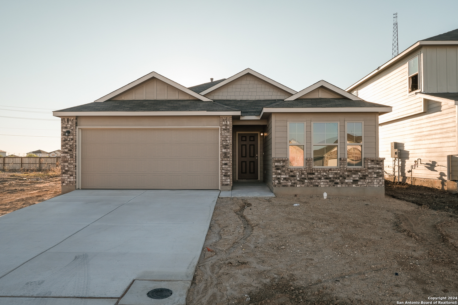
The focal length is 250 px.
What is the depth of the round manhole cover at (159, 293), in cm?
270.1
